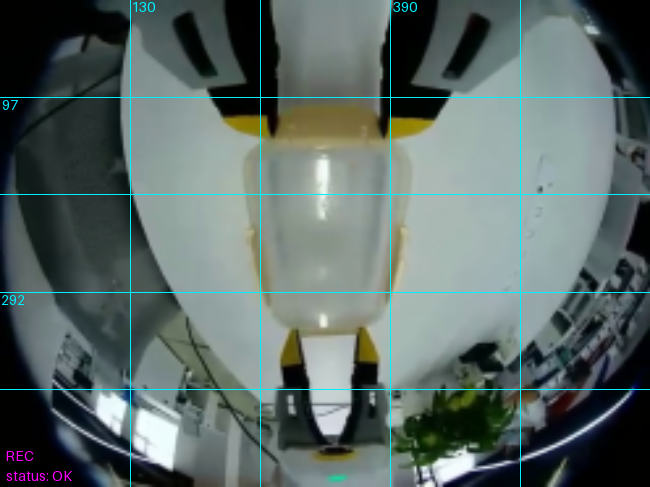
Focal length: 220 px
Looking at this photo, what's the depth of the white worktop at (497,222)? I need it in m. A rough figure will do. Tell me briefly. The white worktop at (497,222) sits about 0.23 meters away.
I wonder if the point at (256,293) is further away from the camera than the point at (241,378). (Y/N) N
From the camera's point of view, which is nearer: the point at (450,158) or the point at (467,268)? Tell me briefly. The point at (450,158) is nearer the lens.
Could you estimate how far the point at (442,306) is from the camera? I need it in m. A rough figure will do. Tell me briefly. About 0.31 meters.
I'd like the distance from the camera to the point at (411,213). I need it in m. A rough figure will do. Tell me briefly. Its depth is about 0.22 meters.
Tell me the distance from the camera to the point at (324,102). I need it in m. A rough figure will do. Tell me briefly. I'd estimate 0.16 meters.
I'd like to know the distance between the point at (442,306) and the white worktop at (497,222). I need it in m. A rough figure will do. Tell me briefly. Looks like 0.16 meters.
